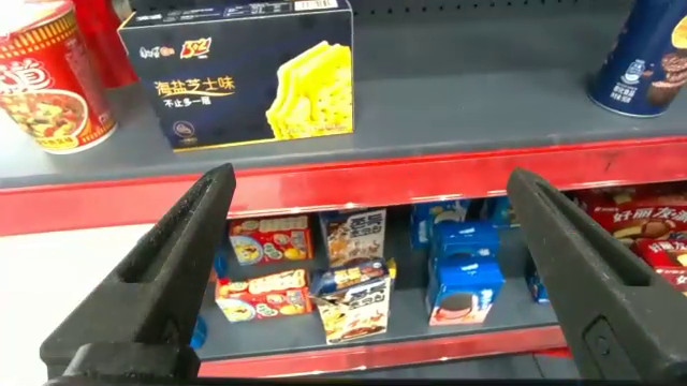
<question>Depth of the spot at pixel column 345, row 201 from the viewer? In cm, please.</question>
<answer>about 32.6 centimetres</answer>
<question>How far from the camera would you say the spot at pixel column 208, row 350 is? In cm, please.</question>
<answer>about 56.0 centimetres</answer>
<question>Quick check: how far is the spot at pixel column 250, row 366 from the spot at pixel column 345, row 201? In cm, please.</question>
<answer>about 38.8 centimetres</answer>
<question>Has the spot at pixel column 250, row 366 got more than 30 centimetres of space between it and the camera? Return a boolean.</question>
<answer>true</answer>
